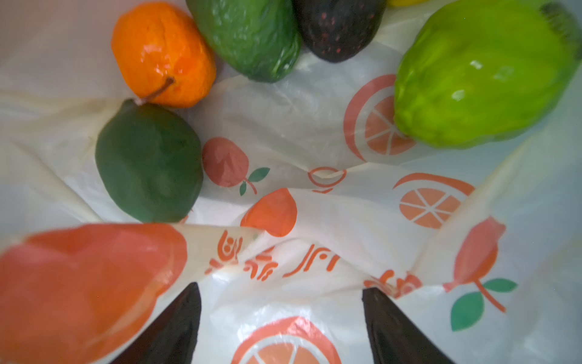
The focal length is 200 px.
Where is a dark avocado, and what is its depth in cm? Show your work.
Pixel: (336, 28)
Edges: (300, 31), (376, 31)
Apparent size = 376 − 300 = 76 px
True size ≈ 4.6 cm
Depth = focal length × true size ÷ apparent size = 200 × 4.6 ÷ 76 = 12.1 cm
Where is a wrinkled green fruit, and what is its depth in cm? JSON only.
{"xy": [252, 35], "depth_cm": 11.3}
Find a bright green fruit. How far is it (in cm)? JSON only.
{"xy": [482, 72], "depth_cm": 9.7}
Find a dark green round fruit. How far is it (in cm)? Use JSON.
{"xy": [147, 160], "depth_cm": 13.1}
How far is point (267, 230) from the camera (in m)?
0.182
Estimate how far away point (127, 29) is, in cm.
12.2
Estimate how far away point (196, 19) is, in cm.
11.9
